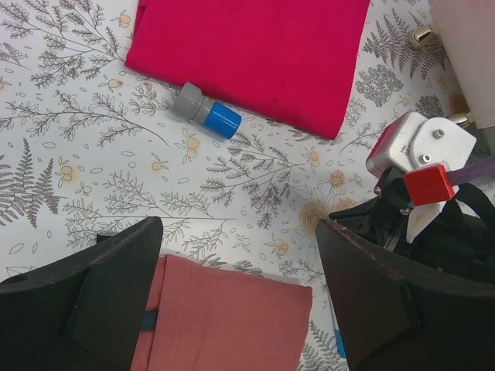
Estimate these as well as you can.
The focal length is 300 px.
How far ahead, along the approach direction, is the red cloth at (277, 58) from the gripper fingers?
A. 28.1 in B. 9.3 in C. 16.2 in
B
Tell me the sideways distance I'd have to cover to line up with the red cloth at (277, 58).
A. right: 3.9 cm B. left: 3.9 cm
A
